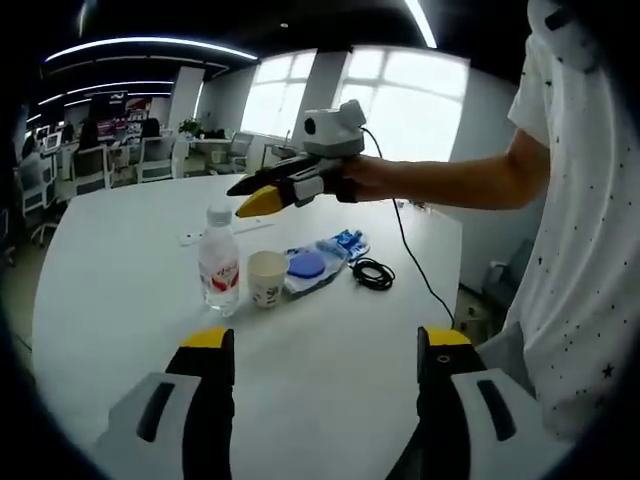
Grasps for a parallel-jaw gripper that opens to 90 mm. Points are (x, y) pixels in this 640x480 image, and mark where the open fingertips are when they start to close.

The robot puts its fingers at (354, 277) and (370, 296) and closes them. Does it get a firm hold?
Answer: No

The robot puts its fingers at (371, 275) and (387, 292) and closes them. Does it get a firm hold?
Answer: Yes

